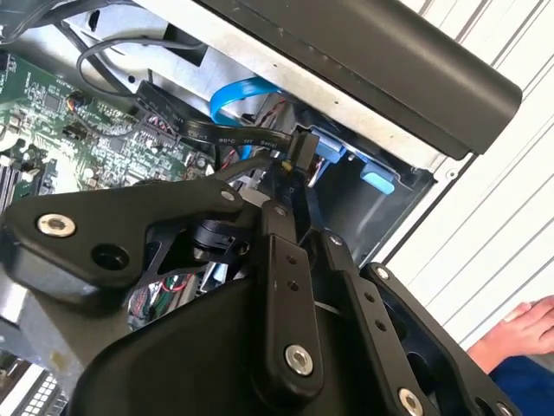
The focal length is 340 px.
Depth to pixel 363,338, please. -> That's 8.0 cm.
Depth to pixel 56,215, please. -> That's 7.0 cm.
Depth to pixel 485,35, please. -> That's 27.1 cm.
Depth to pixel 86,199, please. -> That's 7.8 cm.
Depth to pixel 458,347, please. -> That's 9.5 cm.
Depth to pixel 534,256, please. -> That's 36.7 cm.
